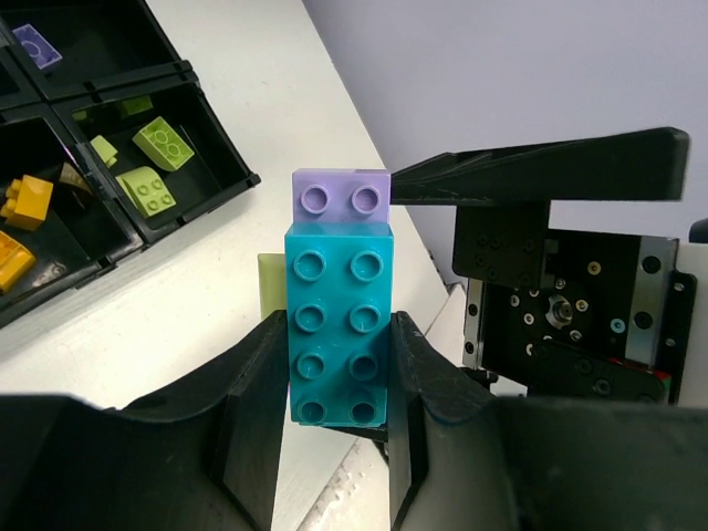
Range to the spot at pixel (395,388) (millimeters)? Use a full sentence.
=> The depth of the spot at pixel (395,388) is 102 millimetres.
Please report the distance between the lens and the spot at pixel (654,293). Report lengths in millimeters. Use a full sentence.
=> Looking through the camera, the spot at pixel (654,293) is about 148 millimetres away.
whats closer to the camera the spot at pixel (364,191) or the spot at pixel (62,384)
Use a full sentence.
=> When the spot at pixel (364,191) and the spot at pixel (62,384) are compared by distance to the camera, the closer is the spot at pixel (364,191).
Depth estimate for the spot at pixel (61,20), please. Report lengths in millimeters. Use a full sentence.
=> The range from the camera to the spot at pixel (61,20) is 396 millimetres.
